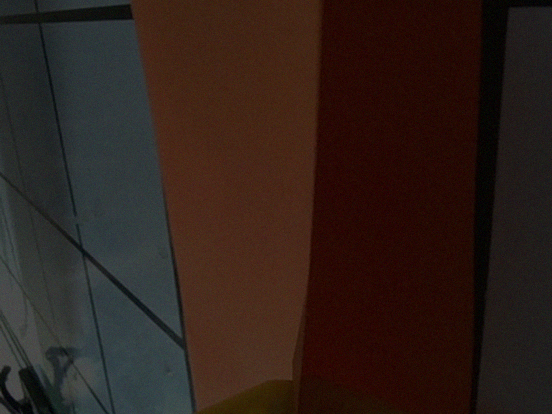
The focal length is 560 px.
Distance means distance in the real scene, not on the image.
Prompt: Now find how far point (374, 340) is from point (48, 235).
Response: 25.9 centimetres

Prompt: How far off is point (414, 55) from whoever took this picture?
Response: 7.0 centimetres

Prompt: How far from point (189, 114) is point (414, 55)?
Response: 7.0 centimetres

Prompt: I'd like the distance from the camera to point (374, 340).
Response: 8.5 centimetres

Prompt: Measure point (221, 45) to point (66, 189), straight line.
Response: 16.3 centimetres

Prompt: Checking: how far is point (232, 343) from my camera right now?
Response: 14.3 centimetres

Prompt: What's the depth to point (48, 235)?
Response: 30.3 centimetres

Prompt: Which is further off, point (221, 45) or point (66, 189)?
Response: point (66, 189)

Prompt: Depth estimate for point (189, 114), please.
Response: 12.9 centimetres

